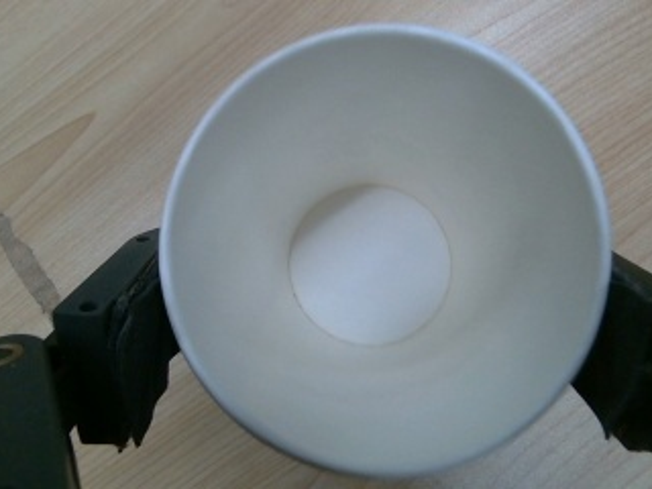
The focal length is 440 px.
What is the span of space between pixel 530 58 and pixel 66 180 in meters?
0.172

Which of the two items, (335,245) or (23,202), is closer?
(335,245)

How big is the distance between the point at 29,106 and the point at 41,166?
24 mm

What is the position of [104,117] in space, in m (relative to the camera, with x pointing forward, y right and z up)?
(0.161, -0.082, 0.047)

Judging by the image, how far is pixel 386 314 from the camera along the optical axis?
12.9cm

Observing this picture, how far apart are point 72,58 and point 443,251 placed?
6.02 inches

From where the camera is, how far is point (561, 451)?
14.3 centimetres

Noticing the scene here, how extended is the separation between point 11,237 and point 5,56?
7.1cm

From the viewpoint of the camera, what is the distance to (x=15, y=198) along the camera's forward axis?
16.0cm

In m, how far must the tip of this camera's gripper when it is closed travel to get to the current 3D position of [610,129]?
0.108

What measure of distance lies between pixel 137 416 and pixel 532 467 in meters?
0.128

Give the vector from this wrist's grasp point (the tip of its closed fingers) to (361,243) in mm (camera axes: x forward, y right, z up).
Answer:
(23, 6, 8)

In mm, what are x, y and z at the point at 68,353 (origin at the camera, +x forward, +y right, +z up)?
(68, -40, -17)

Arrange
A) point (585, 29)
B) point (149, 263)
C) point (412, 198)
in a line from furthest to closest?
point (585, 29), point (412, 198), point (149, 263)

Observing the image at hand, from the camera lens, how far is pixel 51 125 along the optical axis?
161 mm

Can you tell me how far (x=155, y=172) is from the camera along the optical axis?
6.21 inches

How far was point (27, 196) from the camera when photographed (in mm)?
159

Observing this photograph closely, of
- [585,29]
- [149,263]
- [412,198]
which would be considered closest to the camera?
[149,263]

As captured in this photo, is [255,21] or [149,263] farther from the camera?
[255,21]

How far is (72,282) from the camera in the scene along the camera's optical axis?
0.156 metres

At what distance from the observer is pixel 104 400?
0.228 feet

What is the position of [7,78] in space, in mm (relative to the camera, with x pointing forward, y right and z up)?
(164, -122, 64)

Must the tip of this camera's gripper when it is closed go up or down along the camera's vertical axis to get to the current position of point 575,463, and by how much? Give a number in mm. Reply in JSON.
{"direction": "down", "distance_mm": 62}

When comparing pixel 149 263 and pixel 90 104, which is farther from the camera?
pixel 90 104

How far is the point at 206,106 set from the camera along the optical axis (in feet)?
0.522

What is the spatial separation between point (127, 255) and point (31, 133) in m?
0.115

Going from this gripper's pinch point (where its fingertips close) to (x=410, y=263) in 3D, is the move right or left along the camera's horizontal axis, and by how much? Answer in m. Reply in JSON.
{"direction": "right", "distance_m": 0.020}
